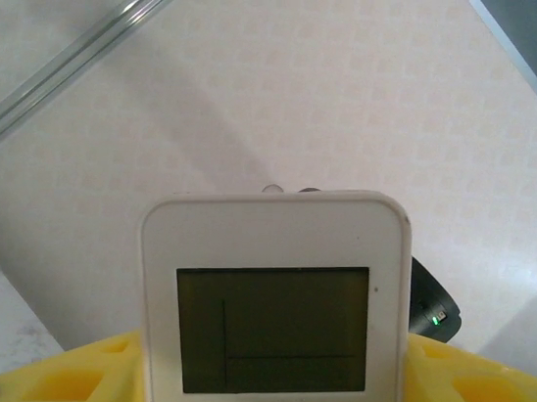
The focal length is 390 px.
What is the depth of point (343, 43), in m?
0.693
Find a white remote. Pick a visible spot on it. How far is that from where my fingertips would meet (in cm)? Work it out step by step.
Where the fingertips would meet: pixel (276, 352), depth ≈ 9.5 cm
White remote: pixel (273, 333), depth ≈ 8.3 cm
Ahead = object depth - fingertip depth = 8.3 - 9.5 = -1.2 cm
Right of the fingertips ≈ -0.1 cm
Down from the fingertips ≈ -0.8 cm
Straight-line distance = √(ahead² + right² + down²) = √((-1.2)² + (-0.1)² + (-0.8)²) = 1.4 cm
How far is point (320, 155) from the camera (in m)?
0.703
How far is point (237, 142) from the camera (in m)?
0.704
